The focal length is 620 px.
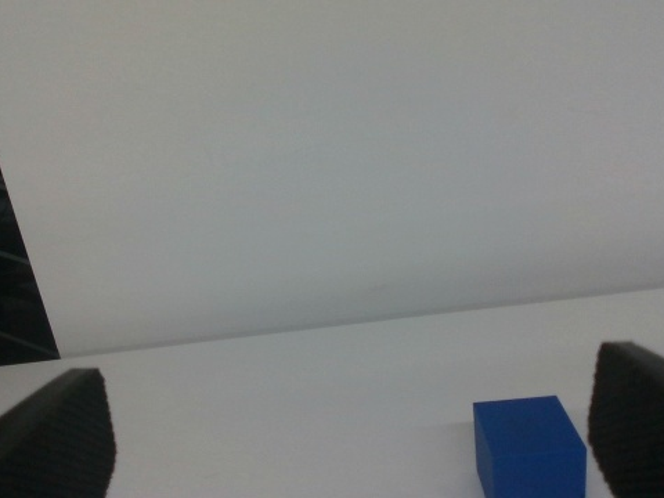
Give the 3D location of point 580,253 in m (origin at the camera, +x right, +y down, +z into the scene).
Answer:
(0.252, 0.005, 0.638)

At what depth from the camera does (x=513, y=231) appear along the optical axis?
2.060ft

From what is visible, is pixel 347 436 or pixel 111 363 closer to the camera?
pixel 347 436

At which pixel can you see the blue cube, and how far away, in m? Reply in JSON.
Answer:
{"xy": [529, 446], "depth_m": 0.332}

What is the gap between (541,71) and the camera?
1.881ft

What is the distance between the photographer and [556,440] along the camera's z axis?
0.333 m

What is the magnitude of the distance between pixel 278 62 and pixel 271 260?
19.1 cm

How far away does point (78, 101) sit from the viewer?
568 millimetres

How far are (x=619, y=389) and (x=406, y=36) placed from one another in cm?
49.9

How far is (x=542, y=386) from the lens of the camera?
47.4 centimetres

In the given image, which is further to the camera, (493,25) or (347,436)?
(493,25)

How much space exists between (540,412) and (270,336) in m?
0.303

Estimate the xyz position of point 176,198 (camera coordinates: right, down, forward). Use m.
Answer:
(-0.150, -0.049, 0.603)

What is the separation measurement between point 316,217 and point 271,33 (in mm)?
175

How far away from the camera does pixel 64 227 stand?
60.9 cm

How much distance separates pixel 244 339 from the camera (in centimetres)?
60.4

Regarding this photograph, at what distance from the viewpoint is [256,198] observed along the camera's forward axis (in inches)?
23.87
